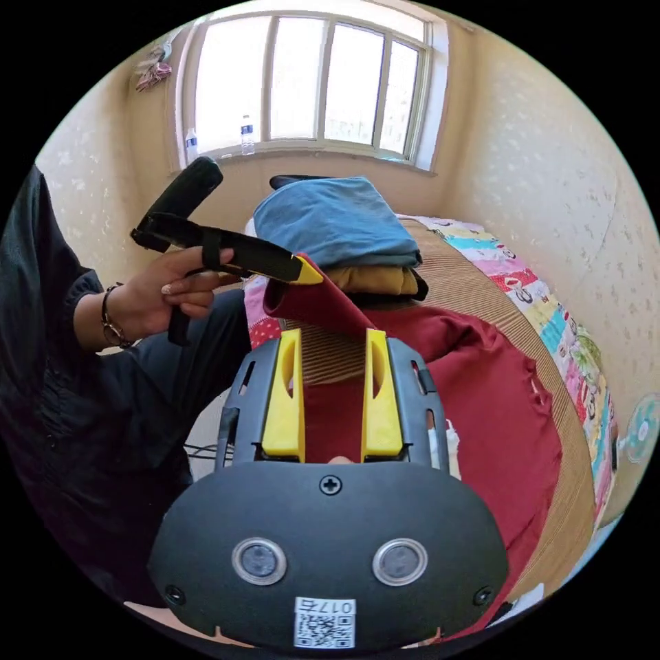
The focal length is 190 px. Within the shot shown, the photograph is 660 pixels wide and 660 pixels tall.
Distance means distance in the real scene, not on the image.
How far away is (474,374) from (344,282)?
1.278ft

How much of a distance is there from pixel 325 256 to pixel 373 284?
0.410 ft

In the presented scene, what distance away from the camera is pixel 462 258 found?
0.818 m

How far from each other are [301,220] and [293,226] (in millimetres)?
25

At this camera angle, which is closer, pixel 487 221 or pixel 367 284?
pixel 367 284

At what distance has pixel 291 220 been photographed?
42.1 cm

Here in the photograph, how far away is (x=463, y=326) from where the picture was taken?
453 mm

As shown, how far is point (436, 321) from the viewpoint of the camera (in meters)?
0.497

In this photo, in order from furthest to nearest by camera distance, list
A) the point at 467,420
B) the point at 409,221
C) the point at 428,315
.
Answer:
the point at 409,221 > the point at 428,315 > the point at 467,420

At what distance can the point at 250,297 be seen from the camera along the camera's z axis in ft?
1.773

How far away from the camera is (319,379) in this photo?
37.8 centimetres

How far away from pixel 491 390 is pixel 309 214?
24.72 inches

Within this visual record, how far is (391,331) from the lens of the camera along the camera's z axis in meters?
0.473

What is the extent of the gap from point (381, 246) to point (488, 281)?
71.1cm

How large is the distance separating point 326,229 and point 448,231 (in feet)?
3.787

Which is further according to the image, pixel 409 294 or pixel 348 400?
pixel 409 294

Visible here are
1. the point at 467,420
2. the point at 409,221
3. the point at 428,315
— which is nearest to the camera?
the point at 467,420

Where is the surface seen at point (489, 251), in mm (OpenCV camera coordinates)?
(1081, -593, 978)

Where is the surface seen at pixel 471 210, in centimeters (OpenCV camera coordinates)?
(135.0, -122.5, 131.2)

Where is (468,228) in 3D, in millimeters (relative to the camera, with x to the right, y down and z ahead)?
(1118, -890, 1187)

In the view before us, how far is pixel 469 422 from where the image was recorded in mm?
334

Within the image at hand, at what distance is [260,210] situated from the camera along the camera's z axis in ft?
1.613
